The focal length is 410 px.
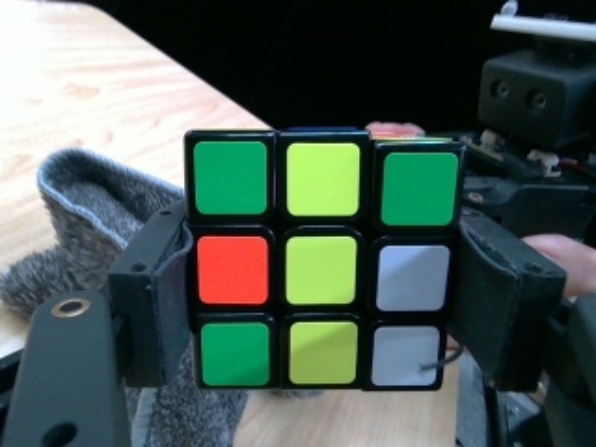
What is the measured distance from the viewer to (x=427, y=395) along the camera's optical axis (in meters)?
0.295

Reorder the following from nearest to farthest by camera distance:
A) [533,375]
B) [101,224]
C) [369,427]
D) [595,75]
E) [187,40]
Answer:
1. [533,375]
2. [595,75]
3. [101,224]
4. [369,427]
5. [187,40]

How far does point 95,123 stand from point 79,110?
0.070ft

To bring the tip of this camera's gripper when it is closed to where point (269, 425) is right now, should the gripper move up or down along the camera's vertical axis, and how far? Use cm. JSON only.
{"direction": "down", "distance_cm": 10.2}

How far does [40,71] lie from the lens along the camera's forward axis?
0.360m

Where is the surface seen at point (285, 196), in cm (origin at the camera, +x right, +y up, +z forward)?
(-0.3, 0.6, 8.8)

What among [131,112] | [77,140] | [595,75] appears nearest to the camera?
[595,75]

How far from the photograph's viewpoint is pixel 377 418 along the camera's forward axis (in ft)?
0.848

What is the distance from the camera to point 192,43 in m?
1.212

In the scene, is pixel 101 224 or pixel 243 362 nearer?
pixel 243 362

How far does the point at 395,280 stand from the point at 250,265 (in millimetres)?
33

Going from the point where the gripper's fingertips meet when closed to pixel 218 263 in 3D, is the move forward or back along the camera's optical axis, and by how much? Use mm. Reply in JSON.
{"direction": "back", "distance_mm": 24}

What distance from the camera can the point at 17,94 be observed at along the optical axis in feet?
1.048

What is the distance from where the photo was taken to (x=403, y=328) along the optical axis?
0.094 m

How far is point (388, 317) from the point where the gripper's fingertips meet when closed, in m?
0.030

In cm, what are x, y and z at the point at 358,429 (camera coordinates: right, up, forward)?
(3.6, -12.4, 24.5)

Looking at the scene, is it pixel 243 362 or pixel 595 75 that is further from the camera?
pixel 595 75

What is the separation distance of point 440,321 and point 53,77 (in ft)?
1.341

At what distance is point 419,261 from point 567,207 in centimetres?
11.6

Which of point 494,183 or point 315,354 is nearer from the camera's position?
point 315,354

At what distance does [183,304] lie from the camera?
0.087 metres

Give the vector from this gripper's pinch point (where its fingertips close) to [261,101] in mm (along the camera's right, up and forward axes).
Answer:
(-112, 369, 1079)

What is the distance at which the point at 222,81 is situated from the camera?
121.8cm

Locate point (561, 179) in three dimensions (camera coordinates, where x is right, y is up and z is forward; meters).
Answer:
(0.106, 0.018, 0.169)

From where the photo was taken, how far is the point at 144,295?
7.1cm
